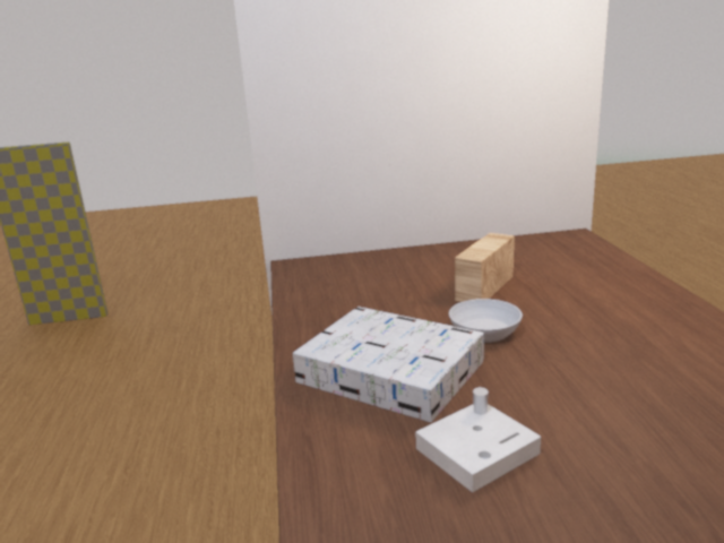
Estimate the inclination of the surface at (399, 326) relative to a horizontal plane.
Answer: 0 deg
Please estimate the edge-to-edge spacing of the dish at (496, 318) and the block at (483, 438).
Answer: 16.7 cm
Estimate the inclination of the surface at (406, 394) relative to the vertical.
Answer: 0 deg
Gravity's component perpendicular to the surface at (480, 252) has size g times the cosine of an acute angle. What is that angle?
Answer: 1 deg
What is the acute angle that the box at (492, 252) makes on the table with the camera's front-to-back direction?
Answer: 35 deg
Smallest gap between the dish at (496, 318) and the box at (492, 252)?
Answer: 4.0 cm
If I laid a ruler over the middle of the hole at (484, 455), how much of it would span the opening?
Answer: 1.4 cm
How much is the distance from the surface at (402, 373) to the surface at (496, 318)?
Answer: 26.7 cm
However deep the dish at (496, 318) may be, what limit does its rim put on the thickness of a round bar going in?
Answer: 10.1 cm
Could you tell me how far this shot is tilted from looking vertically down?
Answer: 69 deg
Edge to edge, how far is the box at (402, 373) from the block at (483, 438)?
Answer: 2.6 cm
